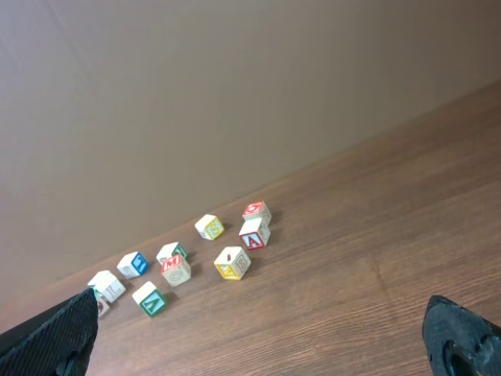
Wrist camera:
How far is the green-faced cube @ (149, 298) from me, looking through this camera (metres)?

0.442 metres

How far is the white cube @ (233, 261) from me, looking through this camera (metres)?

0.421 metres

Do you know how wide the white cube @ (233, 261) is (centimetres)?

4.1 centimetres

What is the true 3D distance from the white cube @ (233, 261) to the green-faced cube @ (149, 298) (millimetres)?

125 millimetres

